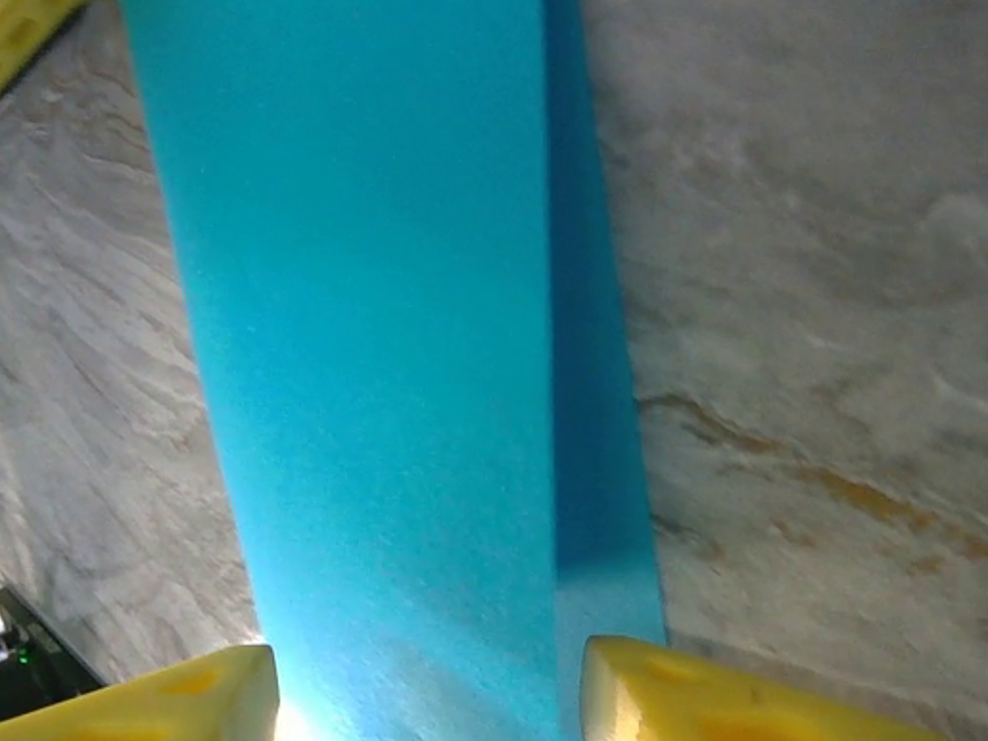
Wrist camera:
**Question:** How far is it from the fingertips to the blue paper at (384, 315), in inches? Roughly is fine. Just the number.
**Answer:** 2

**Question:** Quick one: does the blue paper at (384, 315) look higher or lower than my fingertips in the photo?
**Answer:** higher

